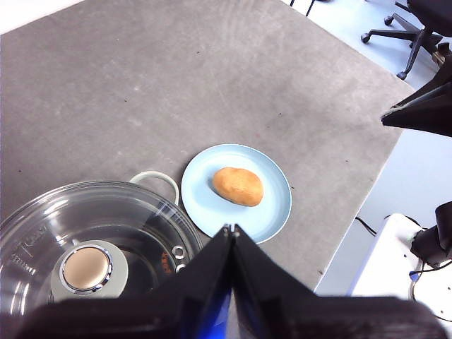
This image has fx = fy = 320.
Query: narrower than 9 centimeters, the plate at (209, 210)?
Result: no
